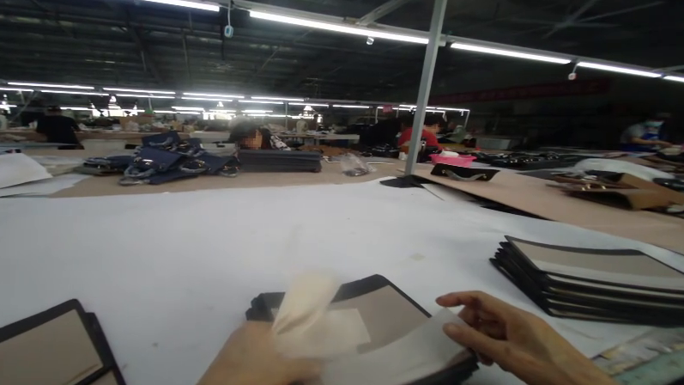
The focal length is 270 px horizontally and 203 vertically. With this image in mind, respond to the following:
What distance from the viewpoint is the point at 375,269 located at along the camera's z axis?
537 millimetres

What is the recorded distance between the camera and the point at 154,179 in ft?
3.202

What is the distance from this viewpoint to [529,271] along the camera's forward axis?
0.512 meters

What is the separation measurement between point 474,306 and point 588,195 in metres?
1.095

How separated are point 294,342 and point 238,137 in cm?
169.4

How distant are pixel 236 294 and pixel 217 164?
100.5 cm

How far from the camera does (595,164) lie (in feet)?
6.179

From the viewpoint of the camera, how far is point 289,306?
26.3 cm

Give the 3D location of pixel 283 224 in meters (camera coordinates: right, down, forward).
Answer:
(-0.156, 0.110, 0.694)

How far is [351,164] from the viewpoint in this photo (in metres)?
1.501

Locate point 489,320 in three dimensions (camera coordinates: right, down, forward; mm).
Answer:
(143, 169, 329)

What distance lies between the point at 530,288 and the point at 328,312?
1.228 feet

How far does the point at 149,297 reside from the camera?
0.358 metres

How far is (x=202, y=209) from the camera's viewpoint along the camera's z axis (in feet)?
2.454

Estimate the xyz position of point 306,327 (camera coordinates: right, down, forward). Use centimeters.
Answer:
(-3.5, 16.3, 26.4)

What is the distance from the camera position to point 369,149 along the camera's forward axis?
8.069ft
